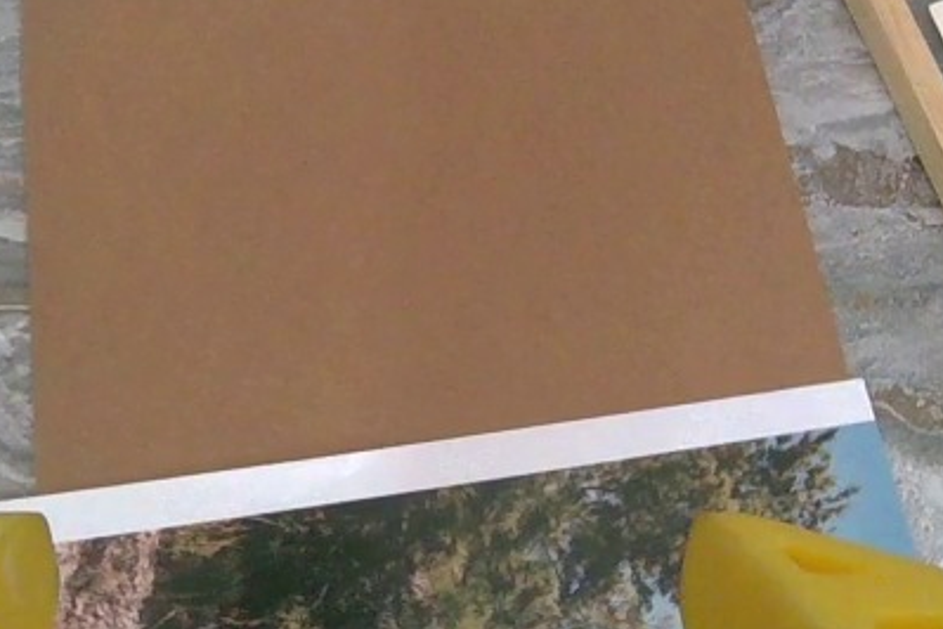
Distance from the claw tips to the brown backing board near (431, 190) is estimated at 11 in.
Compared with the fingertips, the white margin near (159, 504) sits off to the side by 3 in to the left.
